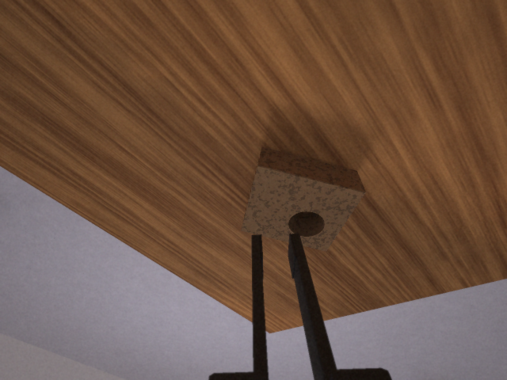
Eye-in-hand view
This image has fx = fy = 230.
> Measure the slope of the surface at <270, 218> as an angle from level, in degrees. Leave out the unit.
0
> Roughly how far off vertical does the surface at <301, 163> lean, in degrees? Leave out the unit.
0
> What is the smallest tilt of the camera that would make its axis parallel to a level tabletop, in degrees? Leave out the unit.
52
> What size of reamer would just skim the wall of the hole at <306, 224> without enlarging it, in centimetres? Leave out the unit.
2.4
